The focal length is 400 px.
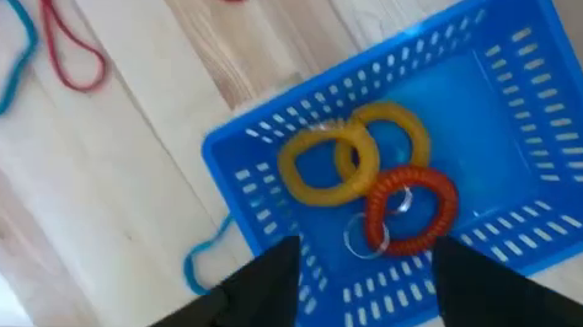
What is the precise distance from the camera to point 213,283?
240 millimetres

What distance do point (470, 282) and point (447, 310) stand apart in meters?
0.016

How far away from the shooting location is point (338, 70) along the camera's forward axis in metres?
0.163

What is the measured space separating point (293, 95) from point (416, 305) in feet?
0.350

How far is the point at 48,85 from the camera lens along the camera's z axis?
24.8 cm

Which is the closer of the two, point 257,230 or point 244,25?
point 257,230

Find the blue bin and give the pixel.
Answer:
(257, 192)

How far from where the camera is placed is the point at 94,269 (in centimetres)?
25.1

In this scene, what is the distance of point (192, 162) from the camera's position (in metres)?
0.237

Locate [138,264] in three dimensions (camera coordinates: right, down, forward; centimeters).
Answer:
(-9.1, 6.1, 24.6)

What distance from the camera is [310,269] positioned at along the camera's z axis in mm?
207

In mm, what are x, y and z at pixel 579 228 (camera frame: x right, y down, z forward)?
(125, 28, 161)

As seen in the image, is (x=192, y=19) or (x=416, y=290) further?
(x=192, y=19)

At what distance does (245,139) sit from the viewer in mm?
189

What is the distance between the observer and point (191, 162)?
23.7cm

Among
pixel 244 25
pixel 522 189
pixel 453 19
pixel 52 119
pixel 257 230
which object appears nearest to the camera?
pixel 453 19

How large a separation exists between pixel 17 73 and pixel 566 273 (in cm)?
33.4

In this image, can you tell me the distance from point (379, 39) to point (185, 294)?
18.5cm
